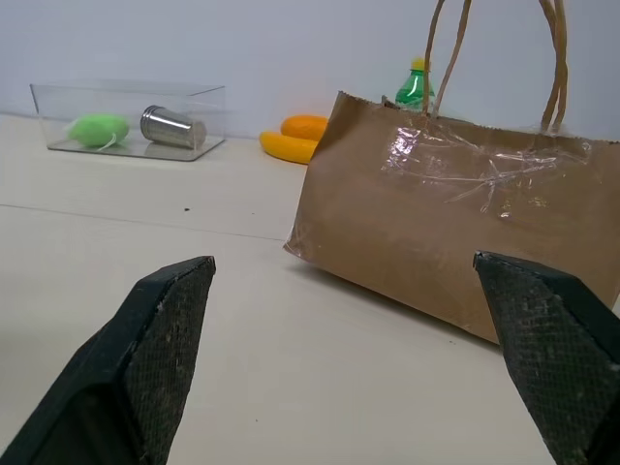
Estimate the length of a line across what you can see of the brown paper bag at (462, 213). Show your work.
Real span ≈ 13.2 cm
Edges: (443, 319), (478, 126)
Span in pixels = sqrt((478 - 443)^2 + (319 - 126)^2) = 196 px
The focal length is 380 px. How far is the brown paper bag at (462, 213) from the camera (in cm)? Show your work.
Depth = focal length * real span / span in pixels = 380 * 13.2 / 196 = 25.6 cm
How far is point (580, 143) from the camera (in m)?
0.23
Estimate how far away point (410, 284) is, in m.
0.26
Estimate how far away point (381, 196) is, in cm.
27.2
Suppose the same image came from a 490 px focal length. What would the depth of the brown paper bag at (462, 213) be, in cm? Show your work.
Depth = focal length * real span / span in pixels = 490 * 13.2 / 196 = 33.0 cm
